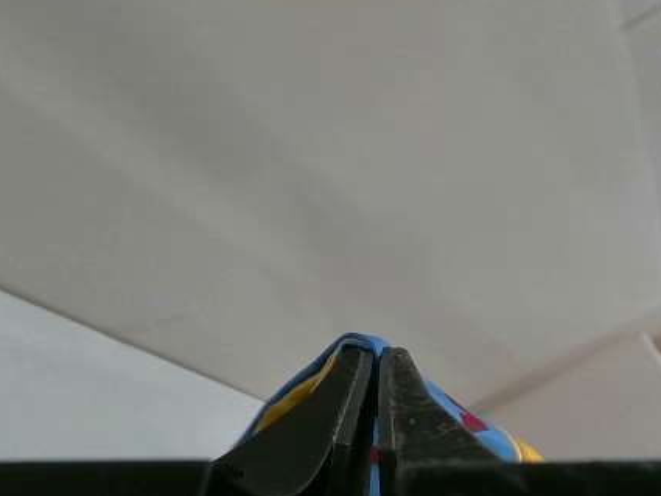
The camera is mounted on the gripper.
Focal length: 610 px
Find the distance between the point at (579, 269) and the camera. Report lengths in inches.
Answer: The depth is 30 inches.
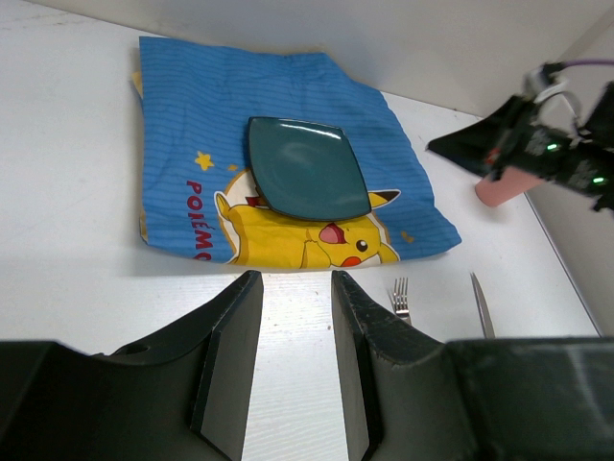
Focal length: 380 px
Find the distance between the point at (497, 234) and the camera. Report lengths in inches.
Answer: The depth is 28 inches.
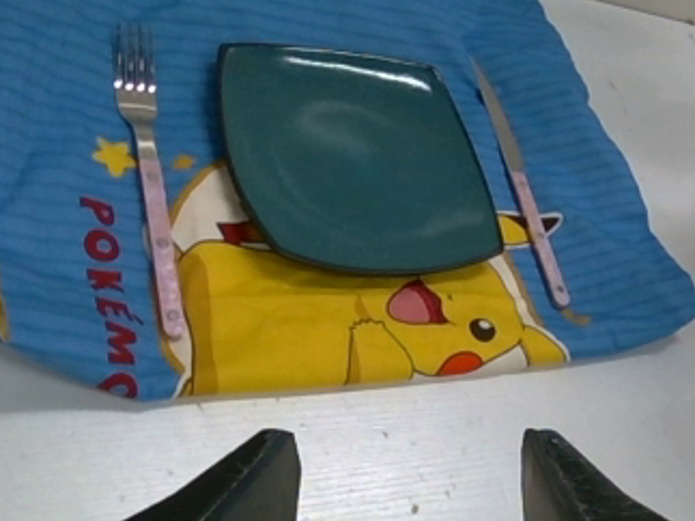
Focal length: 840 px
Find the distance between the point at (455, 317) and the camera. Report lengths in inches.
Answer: The depth is 21 inches.
